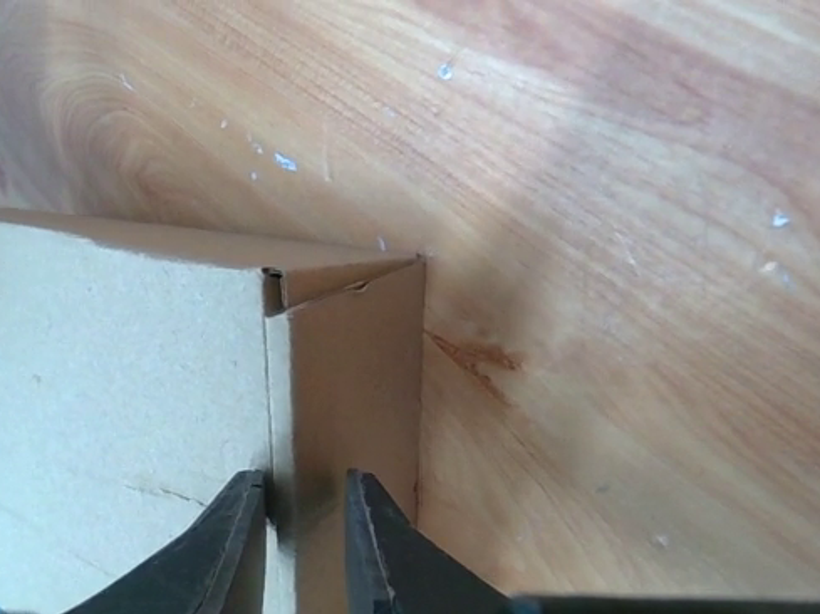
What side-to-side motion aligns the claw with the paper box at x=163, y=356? 2.5 centimetres to the left
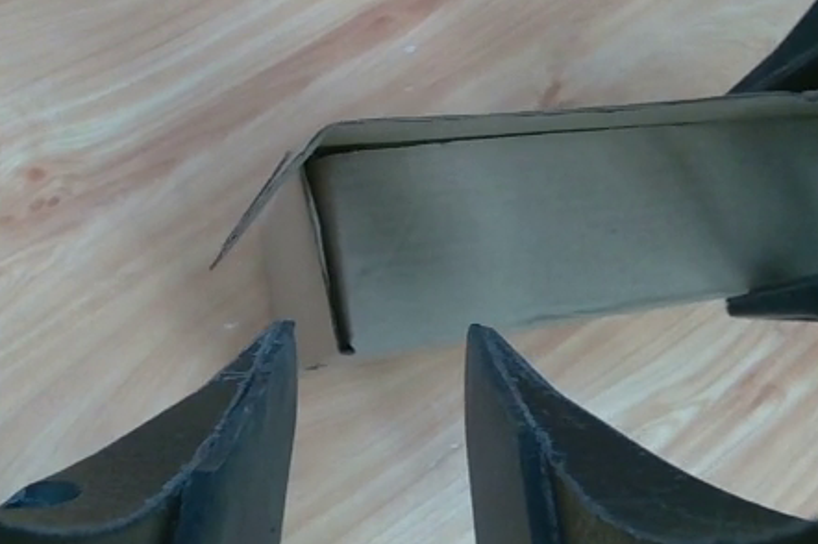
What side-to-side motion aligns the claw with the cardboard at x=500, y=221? 2.9 centimetres to the right
